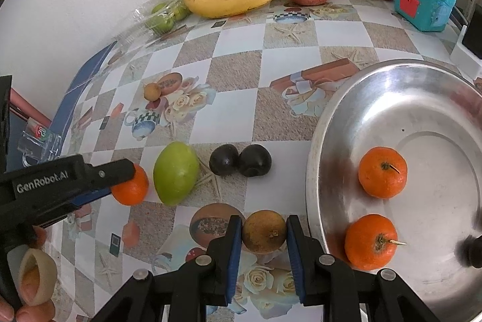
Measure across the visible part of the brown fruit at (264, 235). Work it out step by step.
Physical size ~ 2.6 cm
Edges: (264, 209), (264, 255)
Apparent size = 255 - 209 = 46 px
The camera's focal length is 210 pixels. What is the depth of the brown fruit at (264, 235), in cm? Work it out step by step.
Depth = focal length * physical size / apparent size = 210 * 2.6 / 46 = 11.9 cm
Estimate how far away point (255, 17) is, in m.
0.246
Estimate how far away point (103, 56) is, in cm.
39.6
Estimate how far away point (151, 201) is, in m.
0.185
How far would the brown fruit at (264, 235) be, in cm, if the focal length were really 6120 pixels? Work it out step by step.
Depth = focal length * physical size / apparent size = 6120 * 2.6 / 46 = 345.9 cm
